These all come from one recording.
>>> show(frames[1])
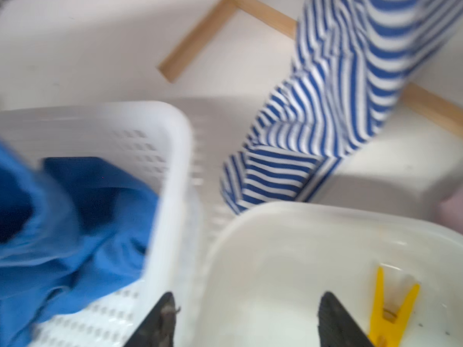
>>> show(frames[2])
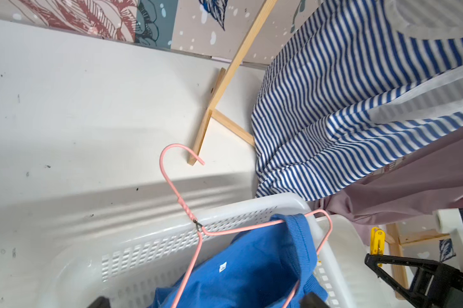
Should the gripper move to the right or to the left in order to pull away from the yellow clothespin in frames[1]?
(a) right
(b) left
b
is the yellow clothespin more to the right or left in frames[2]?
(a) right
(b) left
a
